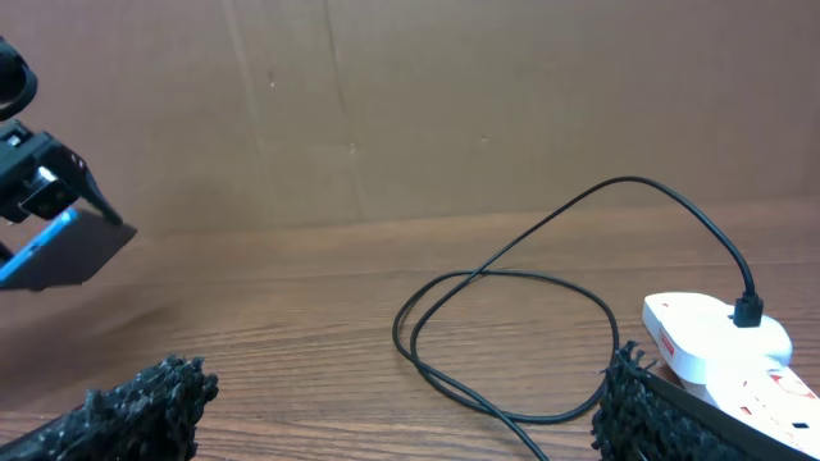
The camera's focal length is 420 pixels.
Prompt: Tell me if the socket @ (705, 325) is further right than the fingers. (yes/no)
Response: Yes.

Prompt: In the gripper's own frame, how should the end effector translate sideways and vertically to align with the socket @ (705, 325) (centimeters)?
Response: 20.2 right, 10.5 down

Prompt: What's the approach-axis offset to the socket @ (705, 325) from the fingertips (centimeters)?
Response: 15.7

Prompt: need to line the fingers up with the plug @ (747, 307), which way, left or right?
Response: right

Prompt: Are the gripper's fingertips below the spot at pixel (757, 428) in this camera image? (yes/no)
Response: No.

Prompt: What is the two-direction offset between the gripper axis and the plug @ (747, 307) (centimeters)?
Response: 22.0 right, 8.6 down

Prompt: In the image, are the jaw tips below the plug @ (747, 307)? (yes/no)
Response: Yes.

